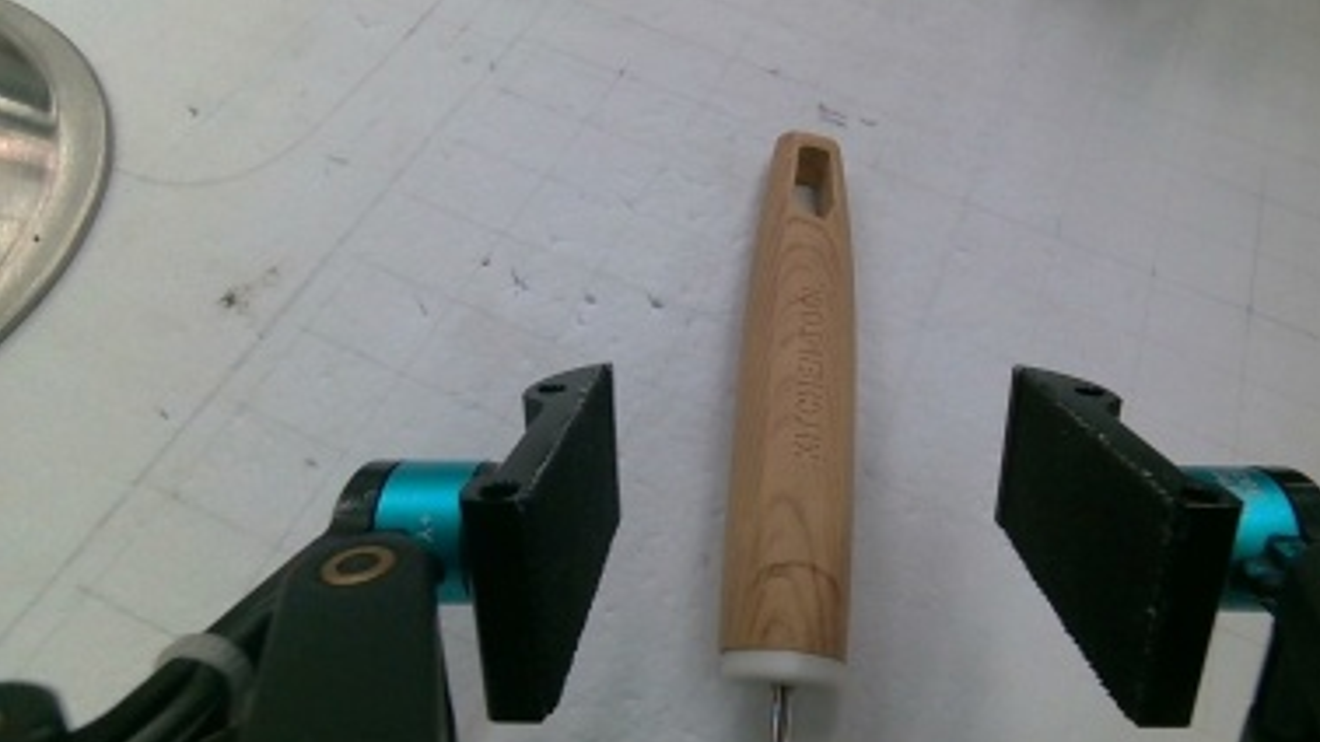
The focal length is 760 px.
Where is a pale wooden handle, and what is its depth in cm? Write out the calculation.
Position in the image: (796, 404)
Opposite edges: (739, 393), (851, 398)
Size in the image = sqrt((851 - 739)^2 + (398 - 393)^2) = 112 px
True size: about 2.2 cm
Distance from the camera = focal length * true size / size in the image = 760 * 2.2 / 112 = 14.9 cm
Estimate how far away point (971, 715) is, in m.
0.133
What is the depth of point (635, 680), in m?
0.130
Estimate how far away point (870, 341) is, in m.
0.168
